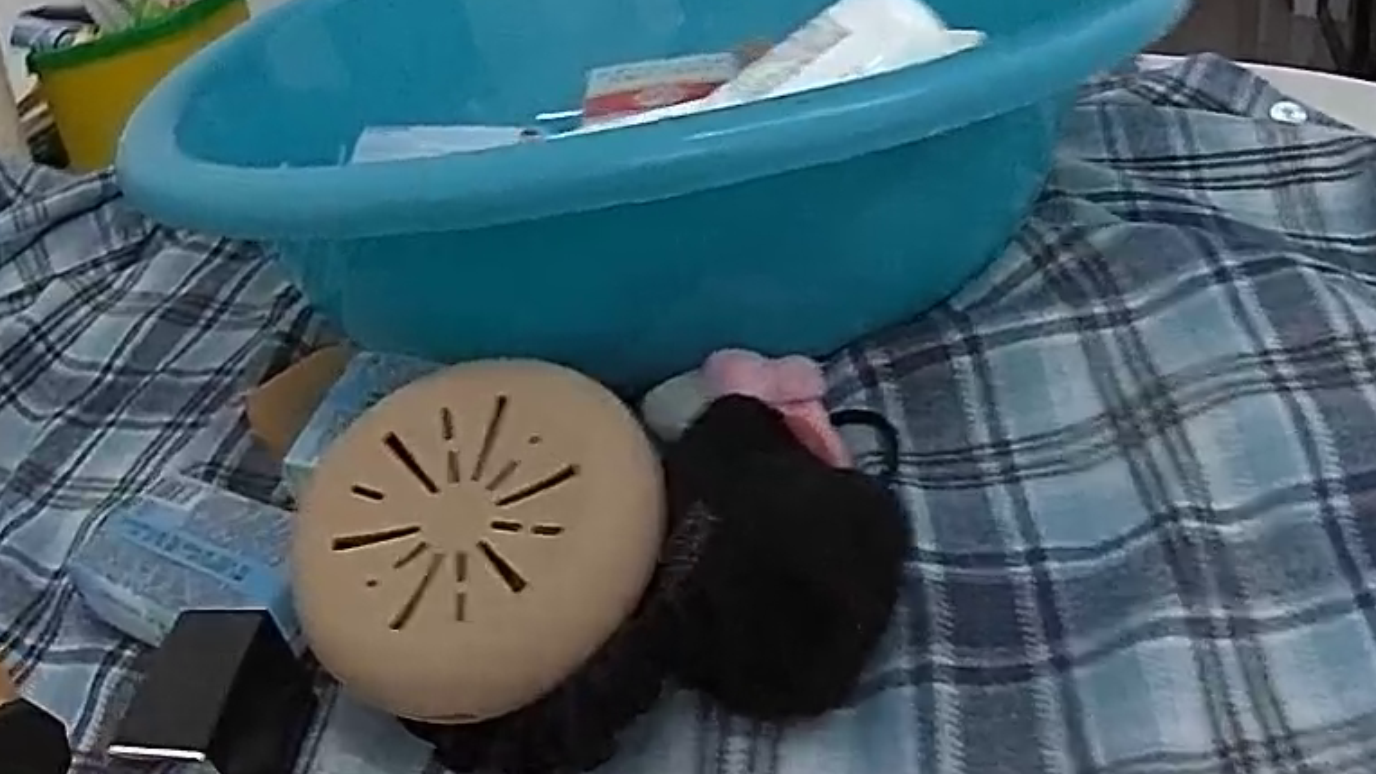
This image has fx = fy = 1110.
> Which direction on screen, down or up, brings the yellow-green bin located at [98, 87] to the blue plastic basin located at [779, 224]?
down
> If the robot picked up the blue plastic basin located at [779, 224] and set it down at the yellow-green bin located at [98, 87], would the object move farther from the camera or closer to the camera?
farther
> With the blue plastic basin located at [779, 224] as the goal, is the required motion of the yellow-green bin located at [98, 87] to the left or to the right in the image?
right
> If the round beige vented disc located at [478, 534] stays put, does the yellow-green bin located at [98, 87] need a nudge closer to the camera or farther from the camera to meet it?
closer
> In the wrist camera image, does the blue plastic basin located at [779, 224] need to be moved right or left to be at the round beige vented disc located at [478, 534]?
left
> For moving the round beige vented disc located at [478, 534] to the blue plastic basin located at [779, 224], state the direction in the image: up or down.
up
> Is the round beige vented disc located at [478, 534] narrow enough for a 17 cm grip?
yep
